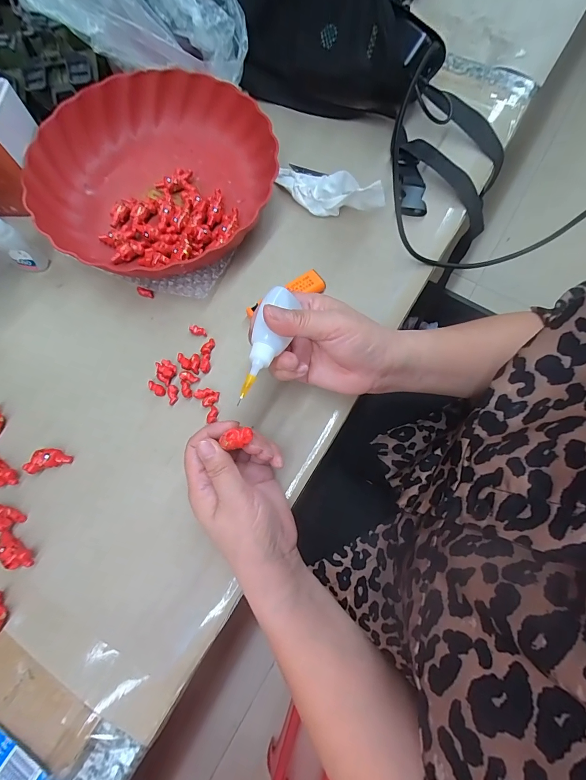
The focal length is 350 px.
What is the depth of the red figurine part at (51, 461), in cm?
30.7
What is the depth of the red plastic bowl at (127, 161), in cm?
37.4
